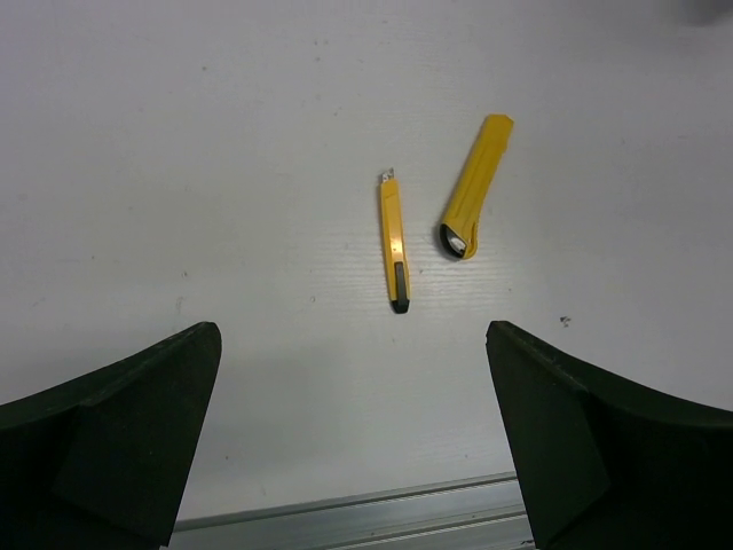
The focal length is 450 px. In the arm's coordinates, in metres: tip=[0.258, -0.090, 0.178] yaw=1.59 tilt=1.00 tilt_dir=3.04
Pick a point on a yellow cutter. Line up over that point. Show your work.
Yellow cutter: pixel (459, 228)
Where the gripper would land: (317, 329)
Offset right in the picture ≈ 0.106 m
Offset up in the picture ≈ 0.076 m
Picture right, in the arm's axes = (cos(yaw), sin(yaw)) = (cos(1.59), sin(1.59)) = (-0.019, 1.000)
Picture up, in the arm's axes = (-sin(yaw), cos(yaw)) = (-1.000, -0.019)
Move = offset right × picture right + offset up × picture up = 0.106 × (-0.019, 1.000) + 0.076 × (-1.000, -0.019) = (-0.078, 0.105) m
Goal = tip + move = (0.258, -0.090) + (-0.078, 0.105) = (0.180, 0.015) m
Length of the move = √((-0.078)² + 0.105²) = 0.131 m
Lined up to begin with (within 0.02 m)? 0.131 ≥ 0.02, so no
